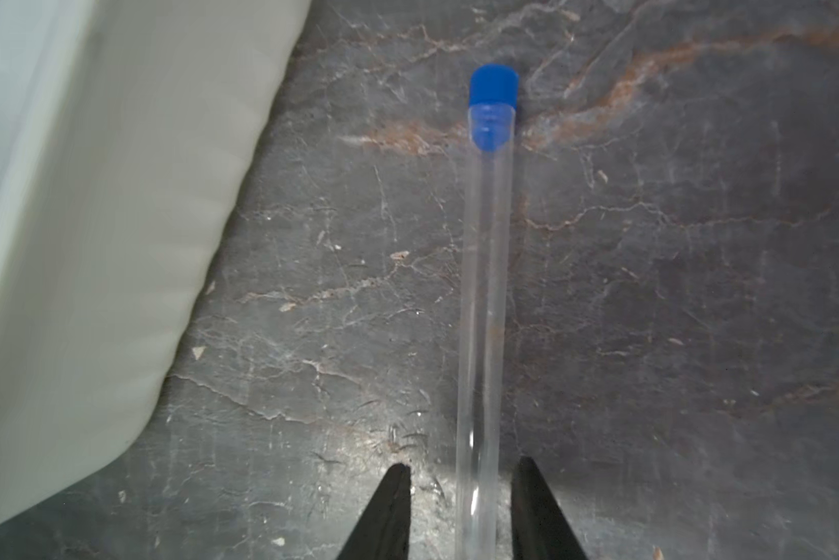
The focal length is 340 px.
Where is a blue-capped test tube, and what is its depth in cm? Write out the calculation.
Location: (493, 85)
Edge pixels: (459, 331), (504, 333)
Apparent span = sqrt((504 - 459)**2 + (333 - 331)**2) = 45 px
Actual span ~ 1.6 cm
Depth = focal length * actual span / apparent span = 340 * 1.6 / 45 = 12.1 cm
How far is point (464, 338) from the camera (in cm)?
12.2
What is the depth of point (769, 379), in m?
0.11
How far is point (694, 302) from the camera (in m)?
0.11
